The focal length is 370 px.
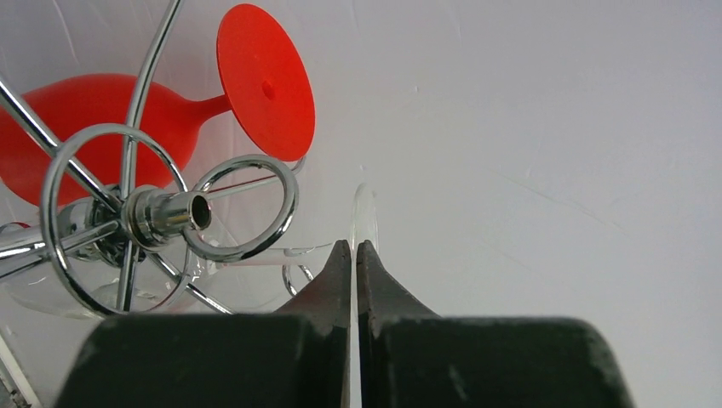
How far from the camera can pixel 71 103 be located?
0.201 metres

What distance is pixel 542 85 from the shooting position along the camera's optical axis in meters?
0.248

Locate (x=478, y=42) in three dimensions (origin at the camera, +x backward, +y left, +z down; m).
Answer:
(-0.245, -0.080, -0.109)

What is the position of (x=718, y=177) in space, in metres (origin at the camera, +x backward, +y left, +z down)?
(-0.254, -0.249, -0.019)

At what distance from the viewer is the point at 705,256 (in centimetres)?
27.1

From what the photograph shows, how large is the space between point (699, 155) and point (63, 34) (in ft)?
1.536

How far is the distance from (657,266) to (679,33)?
0.163 meters

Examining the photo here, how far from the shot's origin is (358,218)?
0.293 metres

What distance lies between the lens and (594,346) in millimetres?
33

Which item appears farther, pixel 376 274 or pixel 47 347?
pixel 47 347

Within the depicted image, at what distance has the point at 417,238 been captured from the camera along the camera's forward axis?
0.293 m

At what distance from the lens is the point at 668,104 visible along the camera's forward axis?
0.243 meters

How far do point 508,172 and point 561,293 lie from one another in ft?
0.360

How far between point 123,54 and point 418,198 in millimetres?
249

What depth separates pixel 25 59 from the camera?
0.285 meters

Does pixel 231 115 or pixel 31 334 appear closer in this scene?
pixel 231 115

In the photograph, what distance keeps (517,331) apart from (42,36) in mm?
381

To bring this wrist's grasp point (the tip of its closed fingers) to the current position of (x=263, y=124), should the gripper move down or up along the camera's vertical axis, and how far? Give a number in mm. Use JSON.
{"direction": "up", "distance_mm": 54}

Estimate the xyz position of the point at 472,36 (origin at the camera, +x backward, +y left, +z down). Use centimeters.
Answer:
(-24.4, -7.6, -11.3)

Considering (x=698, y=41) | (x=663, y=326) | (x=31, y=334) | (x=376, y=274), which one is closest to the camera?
(x=376, y=274)

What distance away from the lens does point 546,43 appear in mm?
240

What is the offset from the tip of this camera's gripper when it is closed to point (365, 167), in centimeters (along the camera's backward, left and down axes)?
(-13.1, -0.7, -4.5)

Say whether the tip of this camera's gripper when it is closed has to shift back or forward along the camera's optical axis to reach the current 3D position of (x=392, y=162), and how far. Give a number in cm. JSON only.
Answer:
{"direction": "forward", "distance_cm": 12.7}

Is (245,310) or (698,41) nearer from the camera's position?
(698,41)

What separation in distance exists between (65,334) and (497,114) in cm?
44.5

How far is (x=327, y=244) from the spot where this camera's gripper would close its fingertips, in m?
0.157

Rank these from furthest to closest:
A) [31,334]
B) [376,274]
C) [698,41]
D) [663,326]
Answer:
[31,334] → [663,326] → [698,41] → [376,274]
